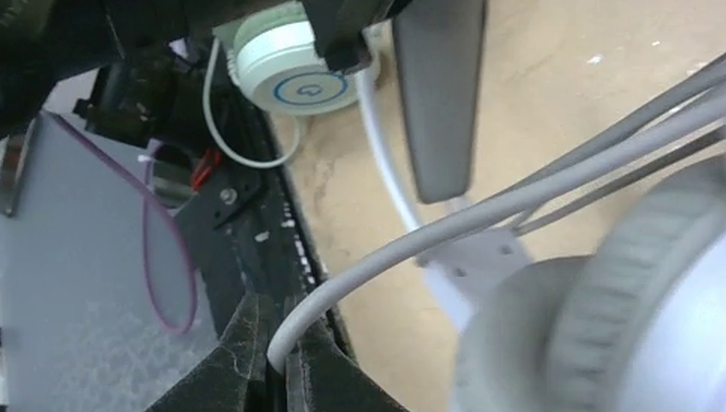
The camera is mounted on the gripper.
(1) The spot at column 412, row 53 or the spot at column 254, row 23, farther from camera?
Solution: the spot at column 254, row 23
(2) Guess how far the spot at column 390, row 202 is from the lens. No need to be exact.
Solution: 46 cm
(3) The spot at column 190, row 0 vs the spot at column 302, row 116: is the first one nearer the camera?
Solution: yes
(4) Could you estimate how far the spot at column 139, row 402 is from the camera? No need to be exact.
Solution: 58 cm
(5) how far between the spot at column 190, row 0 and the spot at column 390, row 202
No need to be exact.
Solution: 31 cm
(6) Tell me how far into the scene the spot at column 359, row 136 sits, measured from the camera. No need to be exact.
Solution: 49 cm
